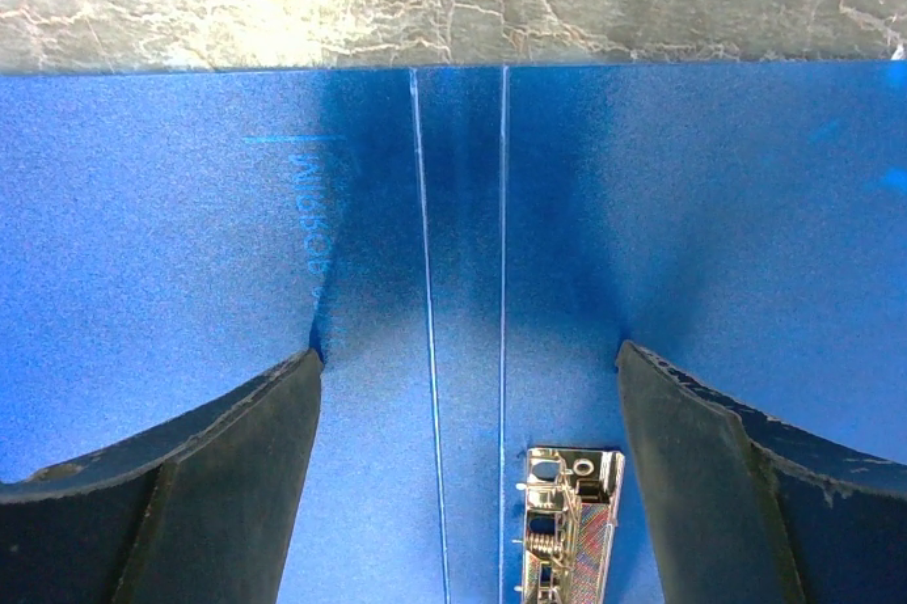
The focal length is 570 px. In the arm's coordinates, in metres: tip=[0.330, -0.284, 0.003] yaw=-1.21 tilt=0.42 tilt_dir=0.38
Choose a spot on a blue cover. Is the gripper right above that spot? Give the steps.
Blue cover: pixel (464, 223)
Spot straight below the gripper: (468, 356)
Error right in the picture ≈ -0.001 m
Error up in the picture ≈ 0.038 m
Picture right, in the arm's axes = (cos(yaw), sin(yaw)) = (cos(-1.21), sin(-1.21)) = (0.353, -0.936)
Picture up, in the arm's axes = (-sin(yaw), cos(yaw)) = (0.936, 0.353)
Move = error right · picture right + error up · picture up = -0.001 · (0.353, -0.936) + 0.038 · (0.936, 0.353) = (0.035, 0.014) m
Target = tip + move = (0.330, -0.284) + (0.035, 0.014) = (0.365, -0.270) m
Length of the move = √(0.035² + 0.014²) = 0.038 m
Lined up (within 0.02 m)? 0.038 ≥ 0.02, so no
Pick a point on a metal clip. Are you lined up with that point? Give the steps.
Metal clip: pixel (572, 486)
Spot straight below the gripper: (468, 356)
Error right in the picture ≈ 0.031 m
Error up in the picture ≈ -0.047 m
Picture right, in the arm's axes = (cos(yaw), sin(yaw)) = (cos(-1.21), sin(-1.21)) = (0.353, -0.936)
Picture up, in the arm's axes = (-sin(yaw), cos(yaw)) = (0.936, 0.353)
Move = error right · picture right + error up · picture up = 0.031 · (0.353, -0.936) + (-0.047) · (0.936, 0.353) = (-0.033, -0.046) m
Target = tip + move = (0.330, -0.284) + (-0.033, -0.046) = (0.297, -0.330) m
Length of the move = √((-0.033)² + (-0.046)²) = 0.057 m
Lined up (within 0.02 m)? 0.057 ≥ 0.02, so no
